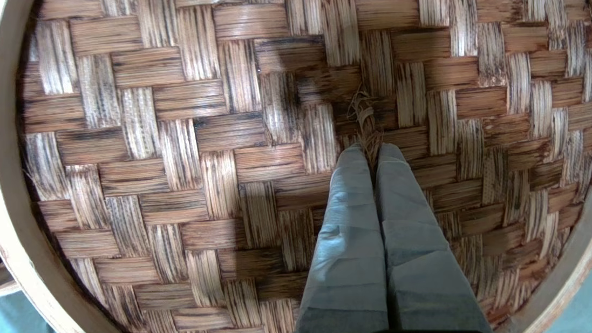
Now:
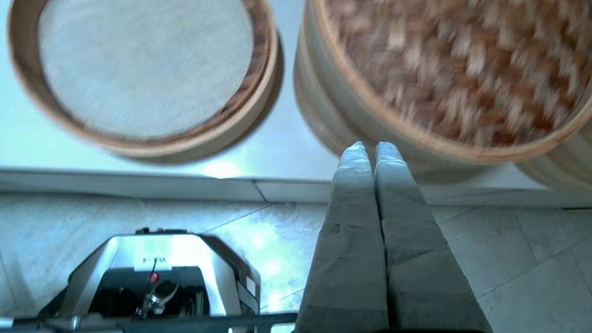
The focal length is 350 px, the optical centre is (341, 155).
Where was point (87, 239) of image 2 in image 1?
hidden
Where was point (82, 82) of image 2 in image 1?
out of view
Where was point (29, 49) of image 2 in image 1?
out of view
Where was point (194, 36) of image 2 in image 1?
out of view
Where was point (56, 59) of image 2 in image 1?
out of view
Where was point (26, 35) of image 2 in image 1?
out of view
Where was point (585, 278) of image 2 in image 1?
hidden
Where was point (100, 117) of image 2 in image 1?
out of view
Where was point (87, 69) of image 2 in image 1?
out of view
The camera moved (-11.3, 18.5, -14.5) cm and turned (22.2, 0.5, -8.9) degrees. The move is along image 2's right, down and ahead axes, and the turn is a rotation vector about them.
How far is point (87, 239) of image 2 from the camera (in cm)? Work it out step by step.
In image 1: hidden, so can't triangulate
Depth by eye ≈ 118.3 cm
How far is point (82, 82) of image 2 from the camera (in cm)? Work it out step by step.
In image 1: out of view, so can't triangulate
Depth by eye ≈ 38.5 cm
